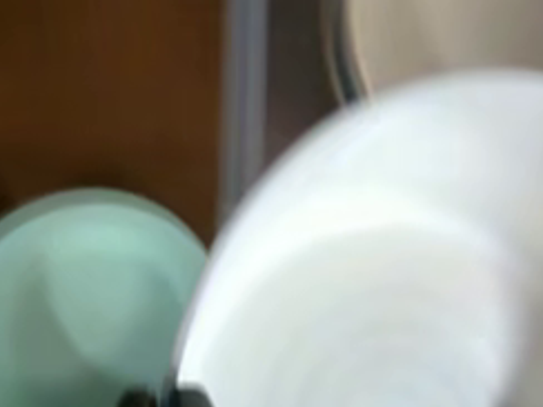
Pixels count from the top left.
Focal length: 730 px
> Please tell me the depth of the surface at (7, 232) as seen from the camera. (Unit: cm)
About 29.6 cm.
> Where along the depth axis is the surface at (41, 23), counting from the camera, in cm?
About 36.1 cm.
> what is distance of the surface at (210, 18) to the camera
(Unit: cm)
About 37.7 cm.
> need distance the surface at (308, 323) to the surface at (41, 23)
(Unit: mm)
About 282 mm.
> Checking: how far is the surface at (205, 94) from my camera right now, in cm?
About 37.1 cm.
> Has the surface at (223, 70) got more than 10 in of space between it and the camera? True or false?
True.
